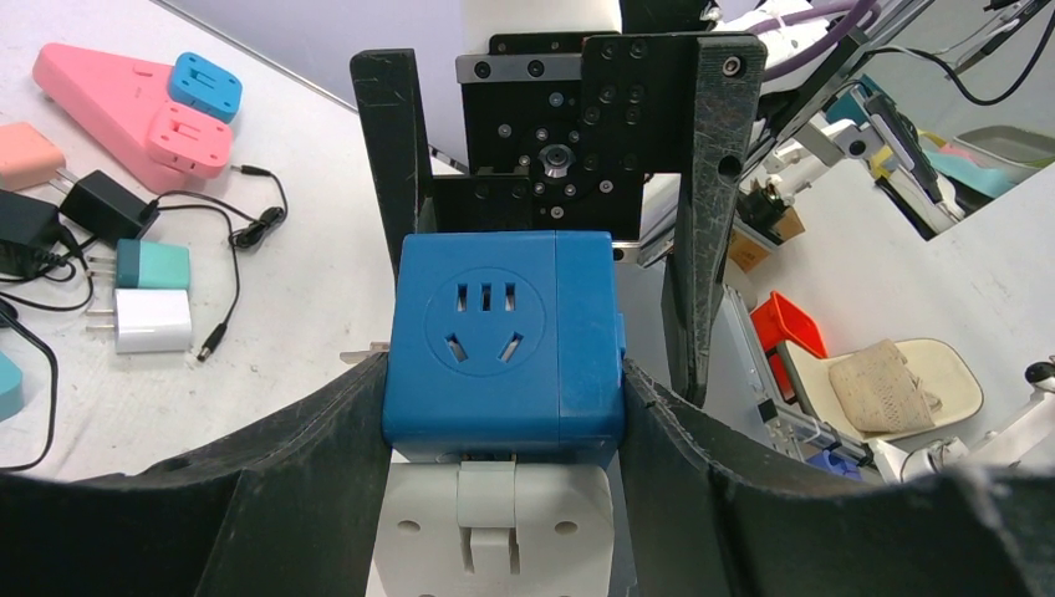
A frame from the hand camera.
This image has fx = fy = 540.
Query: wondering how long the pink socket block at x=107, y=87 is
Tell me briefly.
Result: 0.15 meters end to end.
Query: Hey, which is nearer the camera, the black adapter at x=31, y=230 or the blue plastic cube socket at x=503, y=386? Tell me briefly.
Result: The blue plastic cube socket, it seems.
